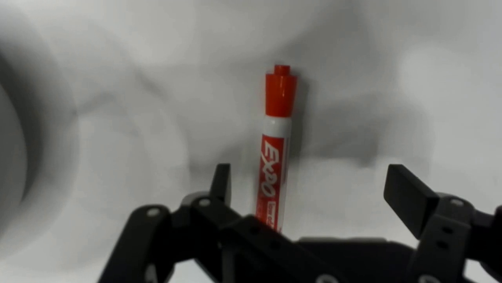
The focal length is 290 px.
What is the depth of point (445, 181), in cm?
19.0
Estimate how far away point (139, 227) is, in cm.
9.9
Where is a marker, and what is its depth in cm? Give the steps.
Location: (279, 81)
Endpoints: (261, 146), (289, 148)
Size in pixels = √((289 - 261)² + (148 - 146)²) = 28 px
True size ≈ 1.6 cm
Depth = focal length · true size / size in pixels = 290 · 1.6 / 28 = 16.6 cm
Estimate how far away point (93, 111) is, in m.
0.17
